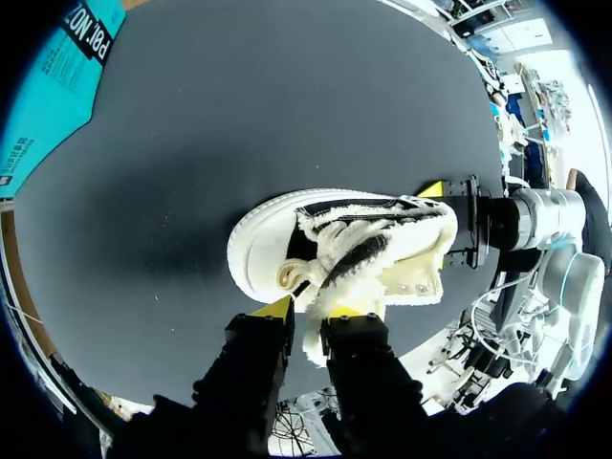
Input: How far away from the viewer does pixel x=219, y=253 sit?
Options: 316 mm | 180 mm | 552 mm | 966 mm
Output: 180 mm
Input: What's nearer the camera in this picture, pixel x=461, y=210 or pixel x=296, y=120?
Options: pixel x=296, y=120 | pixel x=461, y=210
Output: pixel x=296, y=120
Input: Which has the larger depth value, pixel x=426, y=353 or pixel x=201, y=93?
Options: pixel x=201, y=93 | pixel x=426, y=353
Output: pixel x=426, y=353
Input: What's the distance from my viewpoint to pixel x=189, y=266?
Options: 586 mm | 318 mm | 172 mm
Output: 172 mm
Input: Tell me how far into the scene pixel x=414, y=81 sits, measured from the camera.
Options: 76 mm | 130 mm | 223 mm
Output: 223 mm
